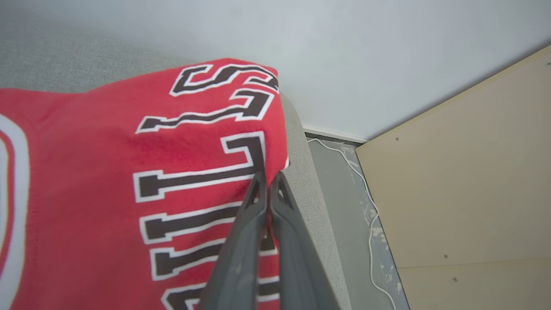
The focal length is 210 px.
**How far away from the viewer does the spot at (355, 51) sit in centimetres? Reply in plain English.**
I'd estimate 51.1 cm.

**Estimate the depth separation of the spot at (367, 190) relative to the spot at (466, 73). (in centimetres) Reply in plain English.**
by 38.2 cm

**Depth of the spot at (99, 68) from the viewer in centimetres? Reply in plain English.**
About 22.2 cm from the camera.

